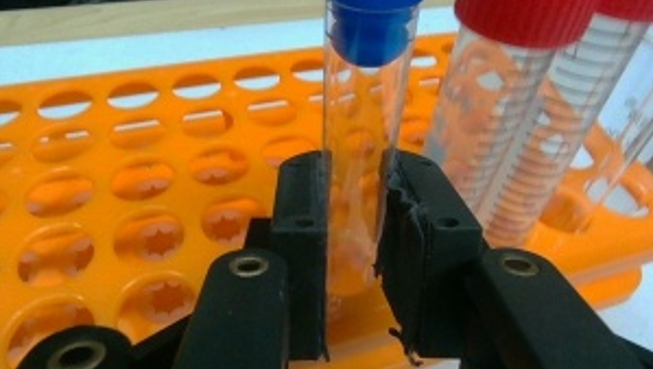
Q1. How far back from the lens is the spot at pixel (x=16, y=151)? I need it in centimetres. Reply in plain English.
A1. Roughly 14.2 cm.

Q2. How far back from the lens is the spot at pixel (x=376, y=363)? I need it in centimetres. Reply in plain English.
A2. Roughly 13.4 cm.

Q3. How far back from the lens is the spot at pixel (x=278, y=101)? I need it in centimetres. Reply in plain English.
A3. Roughly 17.1 cm.

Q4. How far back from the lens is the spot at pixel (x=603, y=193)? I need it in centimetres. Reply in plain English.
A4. Roughly 13.2 cm.

